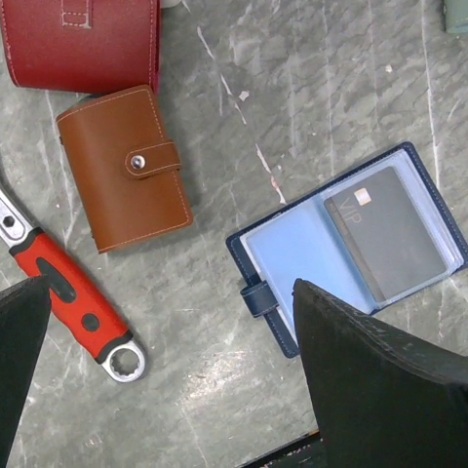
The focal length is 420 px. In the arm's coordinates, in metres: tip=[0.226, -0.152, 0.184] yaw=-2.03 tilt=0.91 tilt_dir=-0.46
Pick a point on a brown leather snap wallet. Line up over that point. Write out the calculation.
Brown leather snap wallet: pixel (123, 158)
Spot straight below the gripper: (179, 265)
Offset right in the picture ~ -0.039 m
Offset up in the picture ~ 0.075 m
Picture right, in the arm's axes = (cos(yaw), sin(yaw)) = (cos(-2.03), sin(-2.03)) = (-0.443, -0.896)
Picture up, in the arm's axes = (-sin(yaw), cos(yaw)) = (0.896, -0.443)
Move = offset right * picture right + offset up * picture up = -0.039 * (-0.443, -0.896) + 0.075 * (0.896, -0.443) = (0.084, 0.002) m
Target = tip + move = (0.226, -0.152) + (0.084, 0.002) = (0.310, -0.150) m
Distance to move = sqrt(0.084**2 + 0.002**2) = 0.084 m
Lined up to begin with (within 0.02 m)? 0.084 >= 0.02, so no
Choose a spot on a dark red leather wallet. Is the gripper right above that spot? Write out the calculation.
Dark red leather wallet: pixel (80, 43)
Spot straight below the gripper: (179, 265)
Offset right in the picture ~ -0.067 m
Offset up in the picture ~ 0.150 m
Picture right, in the arm's axes = (cos(yaw), sin(yaw)) = (cos(-2.03), sin(-2.03)) = (-0.443, -0.896)
Picture up, in the arm's axes = (-sin(yaw), cos(yaw)) = (0.896, -0.443)
Move = offset right * picture right + offset up * picture up = -0.067 * (-0.443, -0.896) + 0.150 * (0.896, -0.443) = (0.164, -0.006) m
Target = tip + move = (0.226, -0.152) + (0.164, -0.006) = (0.390, -0.158) m
Distance to move = sqrt(0.164**2 + (-0.006)**2) = 0.164 m
Lined up (within 0.02 m)? 0.164 >= 0.02, so no
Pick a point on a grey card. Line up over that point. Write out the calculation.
Grey card: pixel (372, 212)
Spot straight below the gripper: (179, 265)
Offset right in the picture ~ 0.139 m
Offset up in the picture ~ 0.041 m
Picture right, in the arm's axes = (cos(yaw), sin(yaw)) = (cos(-2.03), sin(-2.03)) = (-0.443, -0.896)
Picture up, in the arm's axes = (-sin(yaw), cos(yaw)) = (0.896, -0.443)
Move = offset right * picture right + offset up * picture up = 0.139 * (-0.443, -0.896) + 0.041 * (0.896, -0.443) = (-0.025, -0.143) m
Target = tip + move = (0.226, -0.152) + (-0.025, -0.143) = (0.201, -0.295) m
Distance to move = sqrt((-0.025)**2 + (-0.143)**2) = 0.145 m
Lined up to begin with (within 0.02 m)? 0.145 >= 0.02, so no
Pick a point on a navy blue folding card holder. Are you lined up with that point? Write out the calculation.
Navy blue folding card holder: pixel (365, 238)
Spot straight below the gripper: (179, 265)
Offset right in the picture ~ 0.134 m
Offset up in the picture ~ 0.022 m
Picture right, in the arm's axes = (cos(yaw), sin(yaw)) = (cos(-2.03), sin(-2.03)) = (-0.443, -0.896)
Picture up, in the arm's axes = (-sin(yaw), cos(yaw)) = (0.896, -0.443)
Move = offset right * picture right + offset up * picture up = 0.134 * (-0.443, -0.896) + 0.022 * (0.896, -0.443) = (-0.040, -0.130) m
Target = tip + move = (0.226, -0.152) + (-0.040, -0.130) = (0.186, -0.282) m
Distance to move = sqrt((-0.040)**2 + (-0.130)**2) = 0.136 m
Lined up (within 0.02 m)? 0.136 >= 0.02, so no
